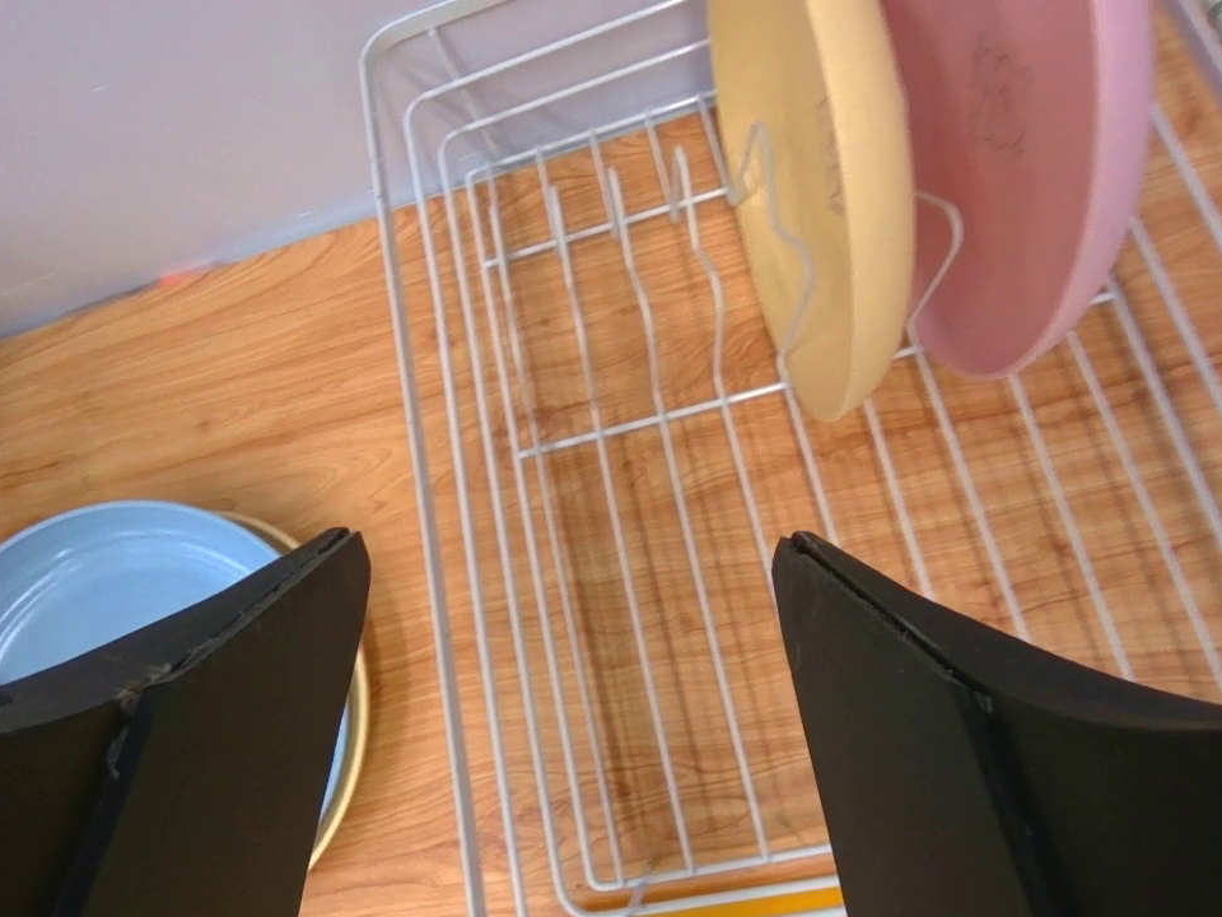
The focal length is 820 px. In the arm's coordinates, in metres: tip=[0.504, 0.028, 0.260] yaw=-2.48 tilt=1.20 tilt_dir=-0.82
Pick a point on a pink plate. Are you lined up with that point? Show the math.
Pink plate: pixel (1016, 173)
Going straight down, the gripper lands at: (694, 648)
Gap right in the image ≈ 0.128 m
Gap up in the image ≈ 0.146 m
Image right, in the arm's axes = (cos(yaw), sin(yaw)) = (cos(-2.48), sin(-2.48)) = (-0.789, -0.614)
Image up, in the arm's axes = (-sin(yaw), cos(yaw)) = (0.614, -0.789)
Move = gap right × image right + gap up × image up = 0.128 × (-0.789, -0.614) + 0.146 × (0.614, -0.789) = (-0.011, -0.194) m
Target = tip + move = (0.504, 0.028) + (-0.011, -0.194) = (0.493, -0.166) m
Distance to move = √((-0.011)² + (-0.194)²) = 0.194 m
Lined up (within 0.02 m)? 0.194 ≥ 0.02, so no
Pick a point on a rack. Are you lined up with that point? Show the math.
Rack: pixel (624, 438)
Going straight down, the gripper lands at: (694, 648)
Gap right in the image ≈ -0.029 m
Gap up in the image ≈ 0.101 m
Image right, in the arm's axes = (cos(yaw), sin(yaw)) = (cos(-2.48), sin(-2.48)) = (-0.789, -0.614)
Image up, in the arm's axes = (-sin(yaw), cos(yaw)) = (0.614, -0.789)
Move = gap right × image right + gap up × image up = -0.029 × (-0.789, -0.614) + 0.101 × (0.614, -0.789) = (0.085, -0.062) m
Target = tip + move = (0.504, 0.028) + (0.085, -0.062) = (0.589, -0.034) m
Distance to move = √(0.085² + (-0.062)²) = 0.105 m
Lined up (within 0.02 m)? 0.105 ≥ 0.02, so no
